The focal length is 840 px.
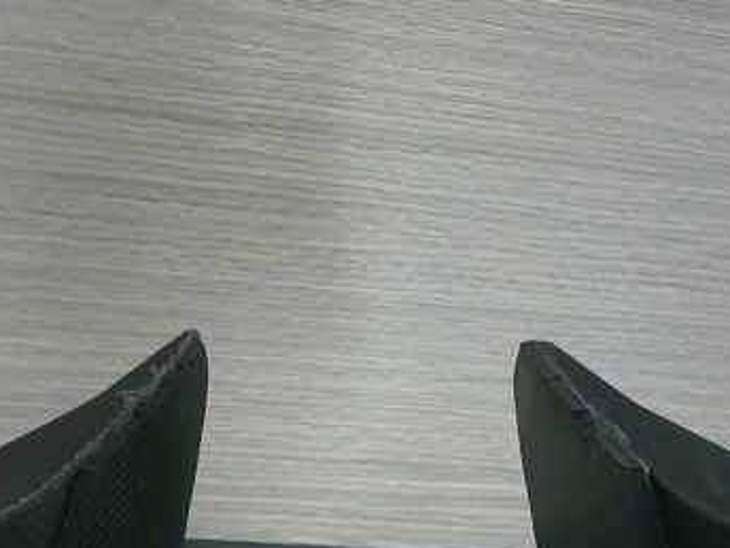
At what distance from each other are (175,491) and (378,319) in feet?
0.659

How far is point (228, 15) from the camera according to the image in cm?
30.0

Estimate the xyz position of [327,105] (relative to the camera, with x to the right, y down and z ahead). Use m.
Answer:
(-0.014, -0.063, 0.309)

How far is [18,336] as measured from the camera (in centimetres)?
30.7

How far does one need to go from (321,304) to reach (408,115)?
0.079m

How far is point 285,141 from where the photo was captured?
0.309 metres

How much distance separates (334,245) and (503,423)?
0.329 feet

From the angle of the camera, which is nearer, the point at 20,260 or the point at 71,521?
the point at 71,521

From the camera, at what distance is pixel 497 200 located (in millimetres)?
323

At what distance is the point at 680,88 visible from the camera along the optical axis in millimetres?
326

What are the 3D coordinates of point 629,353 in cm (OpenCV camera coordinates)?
(10.8, 3.3, 33.9)

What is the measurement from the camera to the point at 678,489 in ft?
0.264

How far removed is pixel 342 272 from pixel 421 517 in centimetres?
10.5

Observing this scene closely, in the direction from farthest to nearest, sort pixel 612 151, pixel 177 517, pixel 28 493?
pixel 612 151 > pixel 177 517 > pixel 28 493

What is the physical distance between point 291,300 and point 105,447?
0.223 metres

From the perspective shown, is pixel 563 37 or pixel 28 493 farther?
pixel 563 37

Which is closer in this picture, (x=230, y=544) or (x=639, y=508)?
(x=639, y=508)

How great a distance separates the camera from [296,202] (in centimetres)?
31.3

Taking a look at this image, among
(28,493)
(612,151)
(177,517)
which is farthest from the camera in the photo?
(612,151)

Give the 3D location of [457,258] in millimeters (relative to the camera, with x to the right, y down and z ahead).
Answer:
(36, -6, 324)

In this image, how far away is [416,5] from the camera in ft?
1.010

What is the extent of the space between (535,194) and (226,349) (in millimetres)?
134

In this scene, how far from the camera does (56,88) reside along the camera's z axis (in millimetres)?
296
